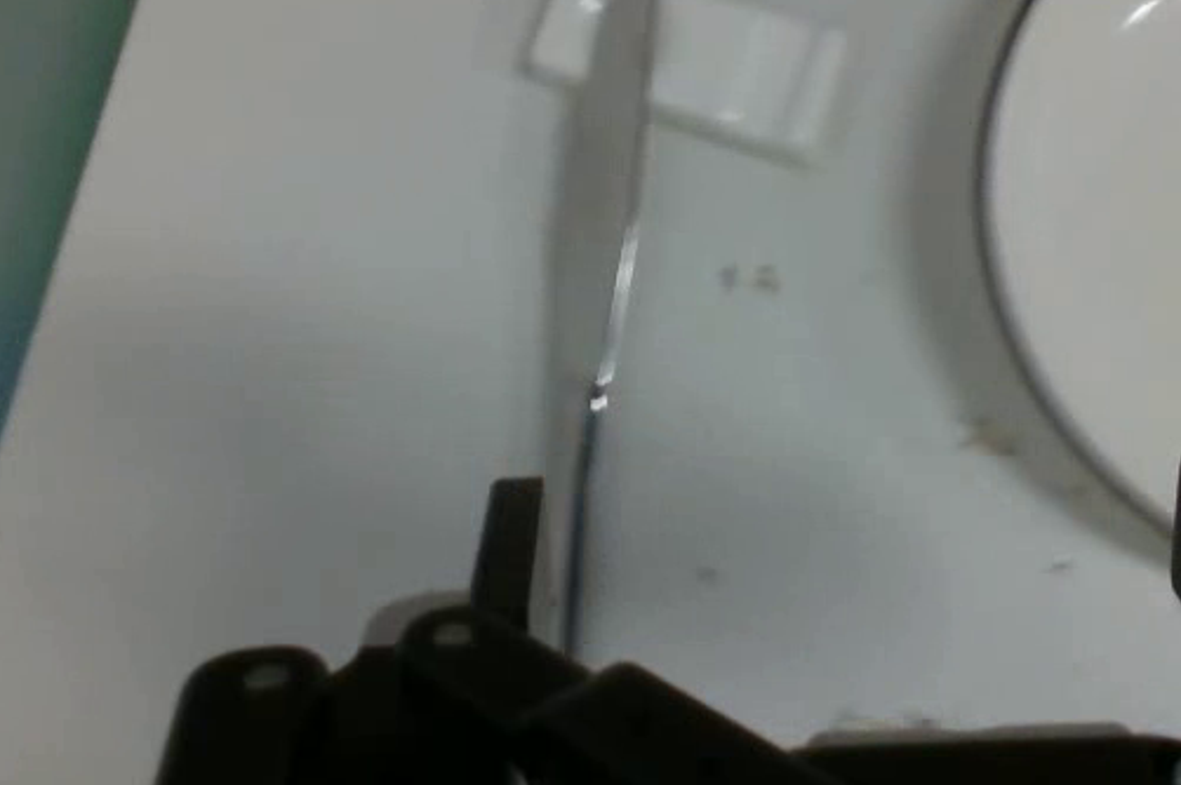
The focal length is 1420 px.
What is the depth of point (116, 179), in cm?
37.4
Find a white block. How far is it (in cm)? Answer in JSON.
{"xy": [744, 74], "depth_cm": 34.0}
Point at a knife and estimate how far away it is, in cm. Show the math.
Location: (608, 125)
Opposite edges: (557, 285), (630, 292)
Span in the image = √((630 − 557)² + (292 − 285)²) = 73 px
Actual span ≈ 1.8 cm
Depth = focal length × actual span ÷ span in the image = 1420 × 1.8 ÷ 73 = 35.0 cm
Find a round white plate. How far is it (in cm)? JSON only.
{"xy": [1177, 168], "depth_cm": 32.8}
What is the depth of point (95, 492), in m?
0.364
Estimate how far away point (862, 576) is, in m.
0.336
